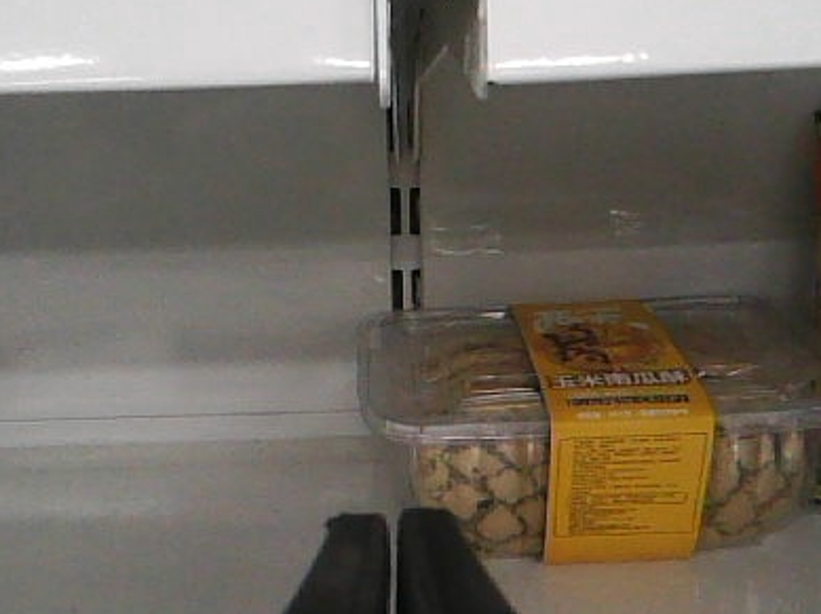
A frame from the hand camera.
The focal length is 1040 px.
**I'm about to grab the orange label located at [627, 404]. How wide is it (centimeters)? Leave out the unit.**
7.1

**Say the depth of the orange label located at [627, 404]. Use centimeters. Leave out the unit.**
46.6

